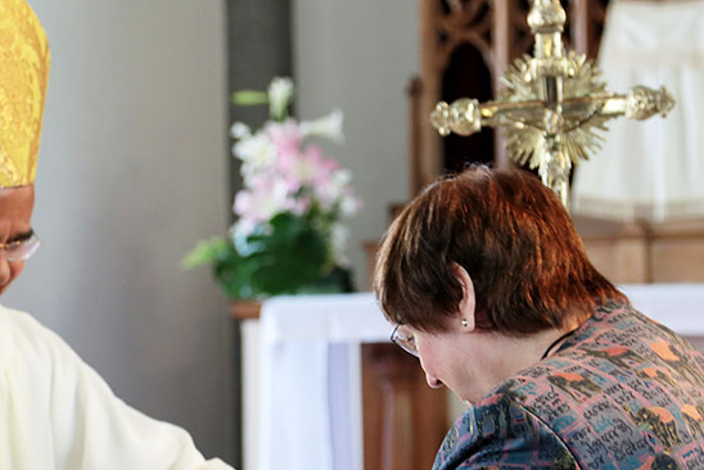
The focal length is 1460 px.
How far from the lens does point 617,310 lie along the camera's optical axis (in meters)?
1.98

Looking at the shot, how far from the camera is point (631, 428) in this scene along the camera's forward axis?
5.75 ft

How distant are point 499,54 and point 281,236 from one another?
123 centimetres

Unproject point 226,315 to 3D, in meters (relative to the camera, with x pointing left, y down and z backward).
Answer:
(0.65, 0.42, -7.60)

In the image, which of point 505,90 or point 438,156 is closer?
point 505,90

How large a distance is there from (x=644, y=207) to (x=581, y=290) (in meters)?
3.58

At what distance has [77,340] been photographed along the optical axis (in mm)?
6821

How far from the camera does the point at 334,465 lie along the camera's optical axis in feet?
18.3

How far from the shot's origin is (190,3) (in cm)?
746

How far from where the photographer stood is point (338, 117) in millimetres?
6278

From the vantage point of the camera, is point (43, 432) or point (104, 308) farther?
point (104, 308)

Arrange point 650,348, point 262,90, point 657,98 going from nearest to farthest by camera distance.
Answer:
1. point 650,348
2. point 657,98
3. point 262,90

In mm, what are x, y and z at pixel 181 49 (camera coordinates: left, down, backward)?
(856, -932, -7391)

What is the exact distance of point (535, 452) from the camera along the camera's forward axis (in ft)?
5.61

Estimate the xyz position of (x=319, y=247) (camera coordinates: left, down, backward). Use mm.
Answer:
(136, 51, -6069)

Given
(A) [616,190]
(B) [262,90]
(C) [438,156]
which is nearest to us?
(A) [616,190]

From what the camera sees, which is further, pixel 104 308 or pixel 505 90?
pixel 104 308

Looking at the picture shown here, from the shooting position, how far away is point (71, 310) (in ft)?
22.3

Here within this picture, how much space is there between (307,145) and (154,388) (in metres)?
1.46

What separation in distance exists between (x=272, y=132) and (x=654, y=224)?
5.40ft

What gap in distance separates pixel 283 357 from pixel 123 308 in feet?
6.00

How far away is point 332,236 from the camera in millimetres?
6141

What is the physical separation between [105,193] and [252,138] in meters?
0.96
